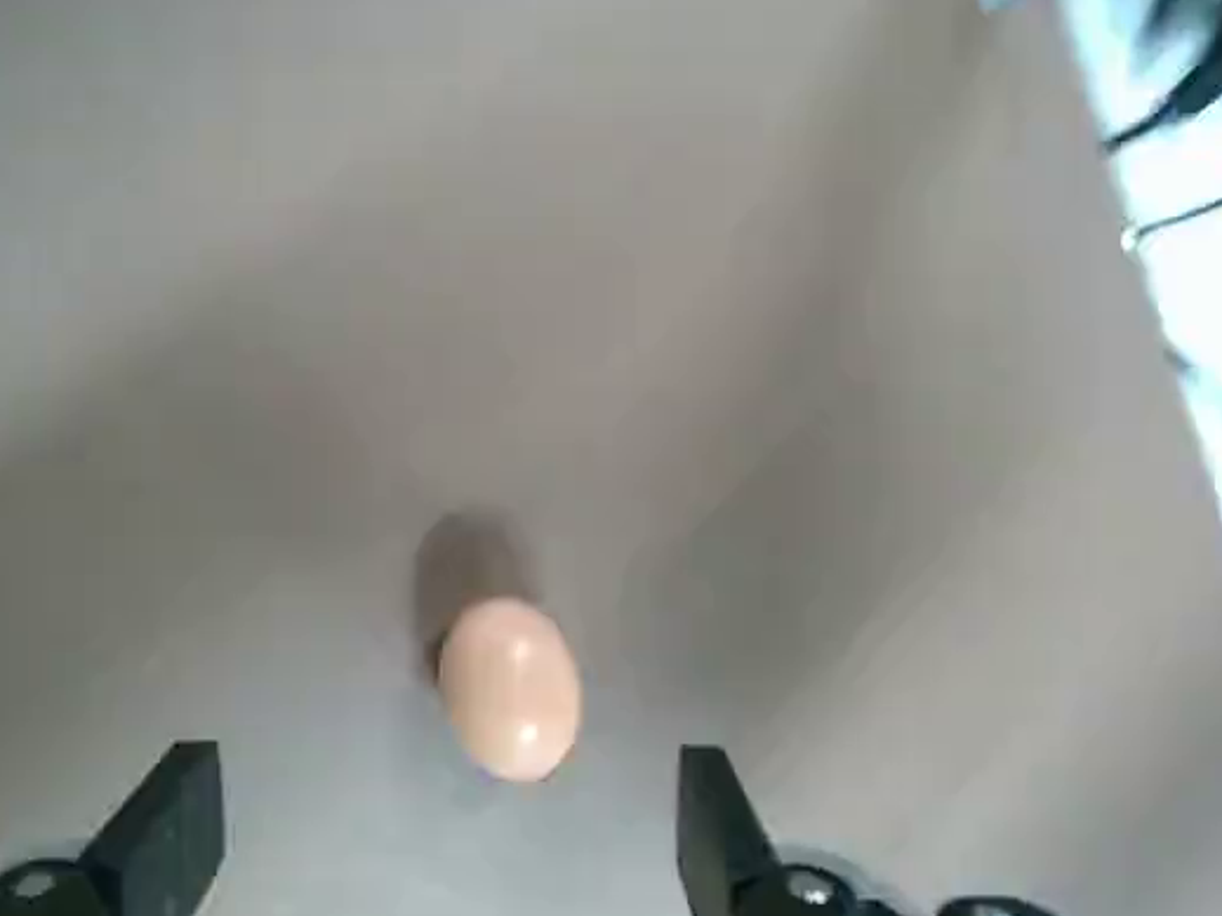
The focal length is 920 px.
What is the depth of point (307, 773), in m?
0.29
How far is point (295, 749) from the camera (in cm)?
29.1
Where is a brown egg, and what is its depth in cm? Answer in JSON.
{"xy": [507, 674], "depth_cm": 26.1}
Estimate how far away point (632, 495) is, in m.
0.32
